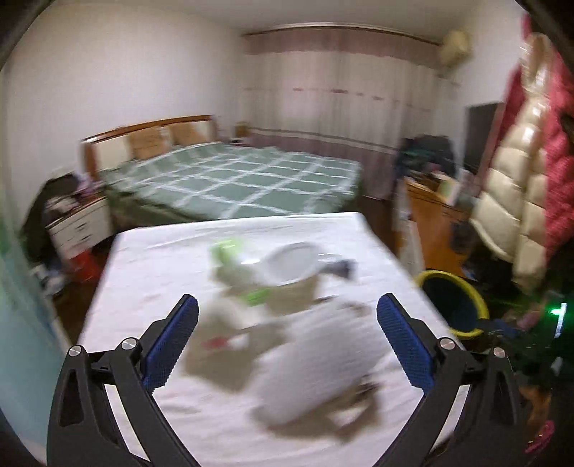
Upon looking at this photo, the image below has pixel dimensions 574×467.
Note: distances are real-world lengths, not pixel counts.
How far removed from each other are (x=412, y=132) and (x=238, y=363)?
3.174m

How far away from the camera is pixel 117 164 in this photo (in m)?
1.661

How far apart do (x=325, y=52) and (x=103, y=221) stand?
337.9 cm

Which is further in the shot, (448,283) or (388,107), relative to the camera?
(388,107)

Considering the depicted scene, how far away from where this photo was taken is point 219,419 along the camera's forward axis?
18.1 centimetres

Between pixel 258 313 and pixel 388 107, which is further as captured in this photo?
pixel 388 107

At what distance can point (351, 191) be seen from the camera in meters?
1.457

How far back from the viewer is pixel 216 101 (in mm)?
2740

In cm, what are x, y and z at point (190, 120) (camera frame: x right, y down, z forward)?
(-124.0, -152.6, 241.8)

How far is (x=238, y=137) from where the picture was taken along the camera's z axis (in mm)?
3364

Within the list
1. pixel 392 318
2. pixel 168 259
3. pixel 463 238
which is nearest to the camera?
pixel 392 318

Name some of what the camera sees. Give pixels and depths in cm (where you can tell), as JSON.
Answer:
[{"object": "yellow-rimmed trash bin", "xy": [454, 307], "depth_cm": 47.7}, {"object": "white cloth", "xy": [172, 273], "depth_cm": 39.1}, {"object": "cream puffer jacket", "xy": [517, 187]}, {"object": "green checked cover", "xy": [233, 180], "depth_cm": 146.7}, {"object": "white bowl-like container", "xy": [292, 264], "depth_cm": 32.7}]

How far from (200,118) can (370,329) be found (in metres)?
3.170

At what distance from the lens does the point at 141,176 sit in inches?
60.01

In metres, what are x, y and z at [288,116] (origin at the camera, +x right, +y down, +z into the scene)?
(0.061, -1.783, 2.958)

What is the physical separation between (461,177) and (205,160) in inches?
96.63

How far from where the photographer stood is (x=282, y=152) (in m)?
2.311

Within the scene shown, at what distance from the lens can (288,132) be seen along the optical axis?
120.82 inches
